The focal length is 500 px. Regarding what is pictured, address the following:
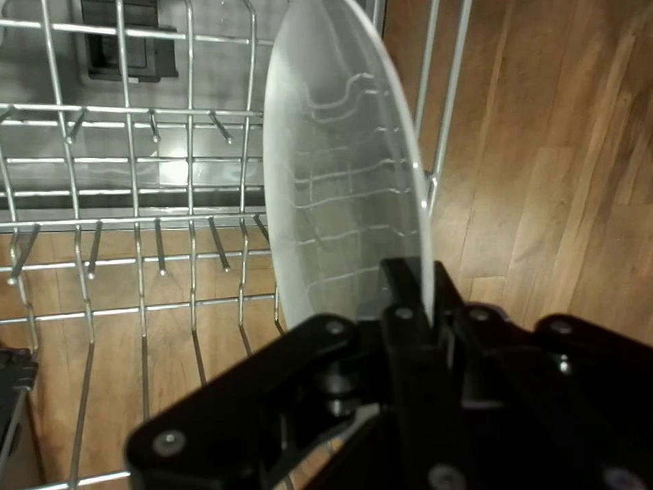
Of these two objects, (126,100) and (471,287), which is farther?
(471,287)

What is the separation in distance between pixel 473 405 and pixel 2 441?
0.325 m

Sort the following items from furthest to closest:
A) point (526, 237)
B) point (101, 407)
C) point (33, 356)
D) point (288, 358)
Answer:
1. point (526, 237)
2. point (101, 407)
3. point (33, 356)
4. point (288, 358)

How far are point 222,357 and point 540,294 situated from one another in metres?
0.866

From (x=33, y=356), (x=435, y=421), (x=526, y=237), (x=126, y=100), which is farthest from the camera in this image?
(x=526, y=237)

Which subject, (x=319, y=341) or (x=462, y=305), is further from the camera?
(x=462, y=305)

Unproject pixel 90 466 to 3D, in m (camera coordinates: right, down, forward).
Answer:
(-0.543, 0.511, 1.149)

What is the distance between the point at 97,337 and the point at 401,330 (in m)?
1.045

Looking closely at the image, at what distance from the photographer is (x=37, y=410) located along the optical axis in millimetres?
1047

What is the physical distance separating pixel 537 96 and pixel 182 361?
1.002 metres

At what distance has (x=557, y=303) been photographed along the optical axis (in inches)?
55.49

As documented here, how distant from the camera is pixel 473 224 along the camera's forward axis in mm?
1217

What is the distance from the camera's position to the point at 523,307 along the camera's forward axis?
137.7cm

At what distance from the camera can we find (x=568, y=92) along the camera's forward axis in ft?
3.782

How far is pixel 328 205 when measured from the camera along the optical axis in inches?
9.12

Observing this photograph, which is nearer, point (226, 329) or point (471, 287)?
point (226, 329)

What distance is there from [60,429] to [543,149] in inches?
50.00

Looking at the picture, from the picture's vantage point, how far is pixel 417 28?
1.002 m

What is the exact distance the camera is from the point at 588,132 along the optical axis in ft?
3.990

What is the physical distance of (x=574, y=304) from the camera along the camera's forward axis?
56.43 inches

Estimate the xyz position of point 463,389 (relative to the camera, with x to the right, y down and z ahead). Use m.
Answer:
(0.035, 0.037, 0.126)

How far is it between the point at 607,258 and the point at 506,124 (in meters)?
0.555

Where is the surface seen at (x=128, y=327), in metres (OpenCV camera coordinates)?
(-0.412, 0.173, 1.042)
